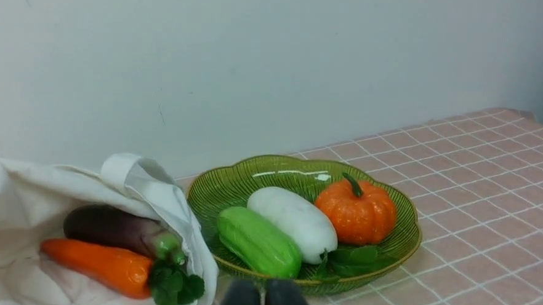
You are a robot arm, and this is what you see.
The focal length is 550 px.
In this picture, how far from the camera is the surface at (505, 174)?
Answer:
about 78.5 centimetres
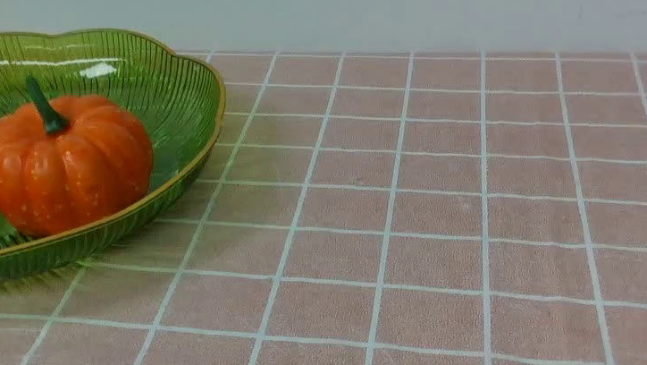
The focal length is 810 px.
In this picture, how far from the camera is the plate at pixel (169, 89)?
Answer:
about 49.3 centimetres
